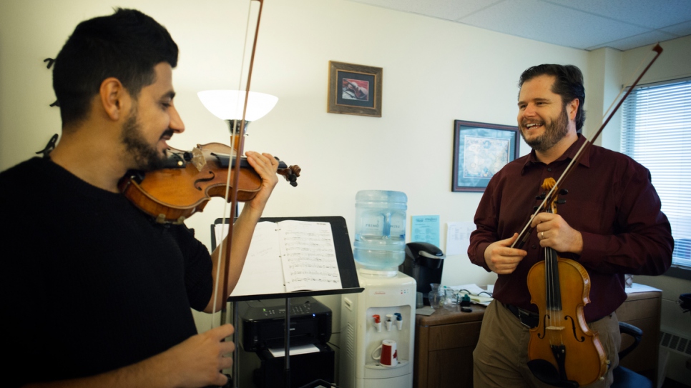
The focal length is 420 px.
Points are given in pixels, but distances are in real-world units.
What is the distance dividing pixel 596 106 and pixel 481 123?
1.19m

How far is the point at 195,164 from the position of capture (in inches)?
45.9

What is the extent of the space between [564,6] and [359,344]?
2.45 meters

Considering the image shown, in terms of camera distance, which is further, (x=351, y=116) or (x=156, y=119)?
(x=351, y=116)

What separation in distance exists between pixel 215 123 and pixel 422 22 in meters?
1.60

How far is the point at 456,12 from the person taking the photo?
283 centimetres

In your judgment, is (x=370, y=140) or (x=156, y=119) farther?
(x=370, y=140)

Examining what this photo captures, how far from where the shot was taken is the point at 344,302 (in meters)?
2.53

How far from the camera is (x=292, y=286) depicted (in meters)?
1.68

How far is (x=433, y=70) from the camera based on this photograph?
2979 millimetres

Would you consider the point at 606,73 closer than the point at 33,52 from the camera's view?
No

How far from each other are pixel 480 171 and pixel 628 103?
1.55m

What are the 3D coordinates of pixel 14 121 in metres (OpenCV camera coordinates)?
(-1.61, -0.35, 2.04)

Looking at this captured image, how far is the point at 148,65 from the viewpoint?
35.3 inches

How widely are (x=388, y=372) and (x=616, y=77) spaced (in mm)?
3134

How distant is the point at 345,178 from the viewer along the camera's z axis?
272cm

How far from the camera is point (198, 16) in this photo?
2312 millimetres

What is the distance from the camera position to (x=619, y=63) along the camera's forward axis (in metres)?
3.56

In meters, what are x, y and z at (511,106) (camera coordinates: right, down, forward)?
(1.30, -0.68, 3.28)

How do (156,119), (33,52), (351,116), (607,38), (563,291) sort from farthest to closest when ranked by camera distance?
(607,38) → (351,116) → (33,52) → (563,291) → (156,119)

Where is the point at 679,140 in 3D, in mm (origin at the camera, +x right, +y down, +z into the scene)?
(2578, -414, 3232)

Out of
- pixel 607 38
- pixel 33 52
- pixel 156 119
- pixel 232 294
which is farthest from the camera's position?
pixel 607 38

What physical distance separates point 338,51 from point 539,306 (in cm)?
194
